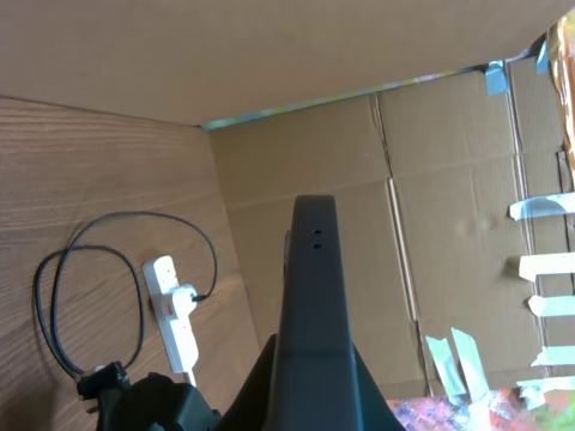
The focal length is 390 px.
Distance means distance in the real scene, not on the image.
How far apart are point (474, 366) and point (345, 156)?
3.040 feet

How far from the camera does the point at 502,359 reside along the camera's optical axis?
961 mm

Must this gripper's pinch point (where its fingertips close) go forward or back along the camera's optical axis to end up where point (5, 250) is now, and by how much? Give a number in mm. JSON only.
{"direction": "forward", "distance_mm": 362}

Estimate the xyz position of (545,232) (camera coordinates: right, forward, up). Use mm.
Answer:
(627, 893, -42)

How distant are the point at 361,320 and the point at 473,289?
0.30 meters

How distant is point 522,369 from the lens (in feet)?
3.13

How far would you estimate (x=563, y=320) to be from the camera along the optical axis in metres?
0.91

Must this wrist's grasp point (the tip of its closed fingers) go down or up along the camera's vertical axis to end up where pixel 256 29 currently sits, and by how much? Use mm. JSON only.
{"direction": "up", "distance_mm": 242}

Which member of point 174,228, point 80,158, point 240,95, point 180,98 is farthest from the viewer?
point 174,228

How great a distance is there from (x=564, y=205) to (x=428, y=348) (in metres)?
0.49

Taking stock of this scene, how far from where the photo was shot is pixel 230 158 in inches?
41.27

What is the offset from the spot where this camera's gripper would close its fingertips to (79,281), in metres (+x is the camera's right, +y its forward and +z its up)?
(-0.287, 0.453, -0.056)

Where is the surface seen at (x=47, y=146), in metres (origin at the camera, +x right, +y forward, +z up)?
(-0.319, 0.541, 0.092)

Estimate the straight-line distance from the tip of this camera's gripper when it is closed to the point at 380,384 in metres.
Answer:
1.07

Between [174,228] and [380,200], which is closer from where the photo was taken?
[174,228]

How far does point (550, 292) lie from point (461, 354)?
1.04 metres

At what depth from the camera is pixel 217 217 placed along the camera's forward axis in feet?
3.33

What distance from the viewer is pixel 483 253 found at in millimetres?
934

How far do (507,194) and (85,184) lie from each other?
0.88m

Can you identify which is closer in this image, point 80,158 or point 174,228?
point 80,158

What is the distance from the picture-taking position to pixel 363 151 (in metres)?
0.96

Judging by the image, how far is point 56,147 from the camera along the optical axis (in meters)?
0.56

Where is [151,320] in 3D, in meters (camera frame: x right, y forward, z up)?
(-0.228, 0.676, -0.177)

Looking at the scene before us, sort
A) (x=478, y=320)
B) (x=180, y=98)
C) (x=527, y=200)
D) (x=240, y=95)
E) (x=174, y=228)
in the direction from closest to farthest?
(x=180, y=98) < (x=240, y=95) < (x=174, y=228) < (x=527, y=200) < (x=478, y=320)

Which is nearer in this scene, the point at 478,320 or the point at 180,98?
the point at 180,98

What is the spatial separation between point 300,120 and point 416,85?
0.29m

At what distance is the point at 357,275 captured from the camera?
1.01m
